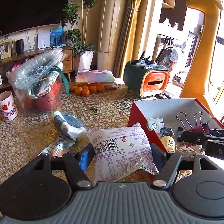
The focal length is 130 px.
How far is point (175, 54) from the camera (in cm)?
187.8
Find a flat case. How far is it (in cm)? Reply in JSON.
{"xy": [95, 79], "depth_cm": 58.5}
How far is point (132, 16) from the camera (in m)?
1.277
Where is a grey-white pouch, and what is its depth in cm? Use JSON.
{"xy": [68, 124], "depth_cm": 31.2}
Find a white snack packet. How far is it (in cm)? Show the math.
Pixel: (123, 143)
Edge pixels: (95, 156), (150, 147)
Size in pixels = √((150 - 95)² + (156 - 147)²) = 56 px
Actual size ≈ 5.6 cm
Depth = focal length · actual size / size in pixels = 130 · 5.6 / 56 = 13.0 cm
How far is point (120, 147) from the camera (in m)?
0.122
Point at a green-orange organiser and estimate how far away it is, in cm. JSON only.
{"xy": [147, 79], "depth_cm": 53.4}
